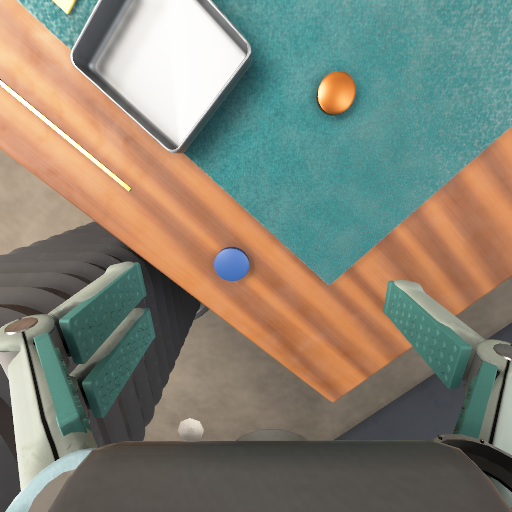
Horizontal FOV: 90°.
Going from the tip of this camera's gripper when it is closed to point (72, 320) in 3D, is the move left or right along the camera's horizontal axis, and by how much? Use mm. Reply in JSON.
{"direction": "left", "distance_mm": 63}

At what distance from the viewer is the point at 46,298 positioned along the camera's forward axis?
325 millimetres

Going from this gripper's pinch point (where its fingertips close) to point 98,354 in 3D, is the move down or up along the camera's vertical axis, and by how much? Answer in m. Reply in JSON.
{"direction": "down", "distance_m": 0.017}

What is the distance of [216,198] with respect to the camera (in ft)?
1.065

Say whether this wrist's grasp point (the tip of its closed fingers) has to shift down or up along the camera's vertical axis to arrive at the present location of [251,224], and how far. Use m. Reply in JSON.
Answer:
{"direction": "up", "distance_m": 0.063}

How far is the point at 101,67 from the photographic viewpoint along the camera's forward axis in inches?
10.70

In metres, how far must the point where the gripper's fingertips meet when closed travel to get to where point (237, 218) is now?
0.216

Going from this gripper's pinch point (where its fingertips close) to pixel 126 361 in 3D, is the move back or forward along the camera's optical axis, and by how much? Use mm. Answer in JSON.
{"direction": "back", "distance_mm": 19}

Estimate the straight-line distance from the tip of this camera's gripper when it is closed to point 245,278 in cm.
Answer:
23.2

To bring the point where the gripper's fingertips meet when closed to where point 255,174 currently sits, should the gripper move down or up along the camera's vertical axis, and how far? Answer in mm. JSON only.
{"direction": "up", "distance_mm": 120}

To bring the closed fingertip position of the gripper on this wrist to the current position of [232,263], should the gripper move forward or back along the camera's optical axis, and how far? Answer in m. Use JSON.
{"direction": "forward", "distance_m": 0.213}

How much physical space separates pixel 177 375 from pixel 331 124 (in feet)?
4.730

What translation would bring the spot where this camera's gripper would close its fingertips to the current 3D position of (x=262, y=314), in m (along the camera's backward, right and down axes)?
(-0.251, 0.005, 0.066)

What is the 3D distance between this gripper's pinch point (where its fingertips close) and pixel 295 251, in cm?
21.9

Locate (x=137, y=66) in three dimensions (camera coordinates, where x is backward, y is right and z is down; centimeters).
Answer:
(-27.1, -12.6, -20.1)

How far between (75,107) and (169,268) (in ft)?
0.708

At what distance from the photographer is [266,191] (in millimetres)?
316

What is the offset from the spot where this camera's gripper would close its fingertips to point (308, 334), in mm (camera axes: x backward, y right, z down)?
(-262, 76, 99)

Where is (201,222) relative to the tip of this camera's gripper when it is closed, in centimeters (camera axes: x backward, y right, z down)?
(-20.5, -7.6, -6.6)

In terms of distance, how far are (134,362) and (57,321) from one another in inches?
1.70
